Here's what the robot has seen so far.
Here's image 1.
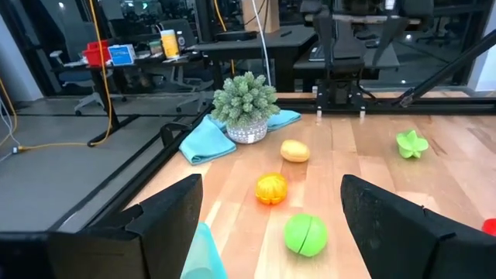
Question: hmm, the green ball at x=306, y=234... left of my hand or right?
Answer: right

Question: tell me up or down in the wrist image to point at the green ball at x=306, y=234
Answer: down

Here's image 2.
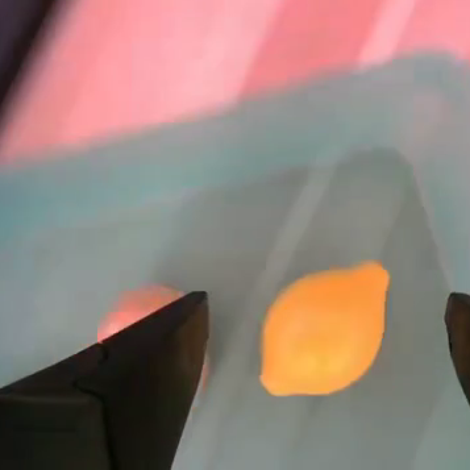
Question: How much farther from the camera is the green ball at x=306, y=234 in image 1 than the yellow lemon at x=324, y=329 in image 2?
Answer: 0.143 metres

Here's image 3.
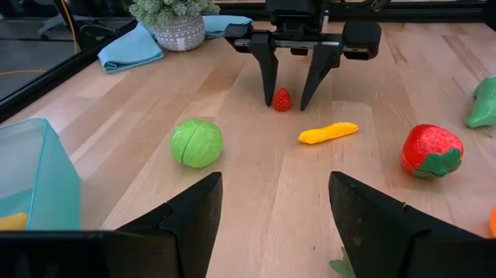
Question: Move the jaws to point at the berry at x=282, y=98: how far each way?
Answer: 0.028 metres to the right, 0.001 metres up

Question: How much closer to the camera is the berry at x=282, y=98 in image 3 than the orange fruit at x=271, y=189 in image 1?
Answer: 0.074 metres

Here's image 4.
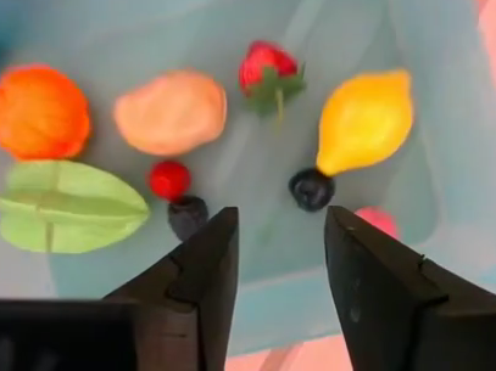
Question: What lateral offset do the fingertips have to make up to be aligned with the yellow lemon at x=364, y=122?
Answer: 0.043 metres to the right

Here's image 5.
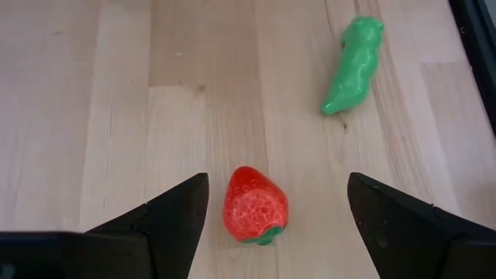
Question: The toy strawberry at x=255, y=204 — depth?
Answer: 0.145 metres

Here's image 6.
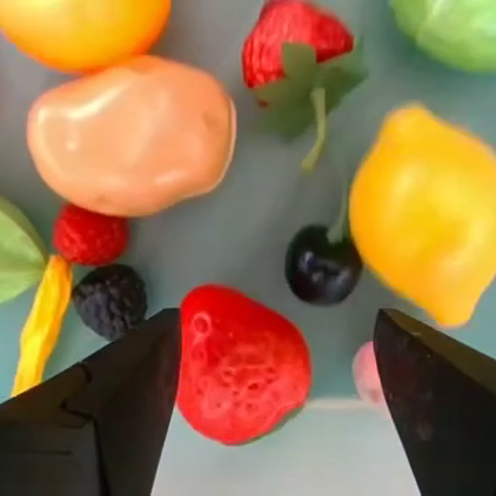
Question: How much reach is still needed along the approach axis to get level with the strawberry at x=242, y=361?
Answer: 0.006 metres

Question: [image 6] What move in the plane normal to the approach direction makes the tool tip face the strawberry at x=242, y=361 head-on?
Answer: 0.010 metres to the left, 0.013 metres down

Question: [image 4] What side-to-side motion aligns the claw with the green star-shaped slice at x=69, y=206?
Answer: 0.099 metres to the left

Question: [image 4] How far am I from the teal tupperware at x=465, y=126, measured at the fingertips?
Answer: 0.163 metres

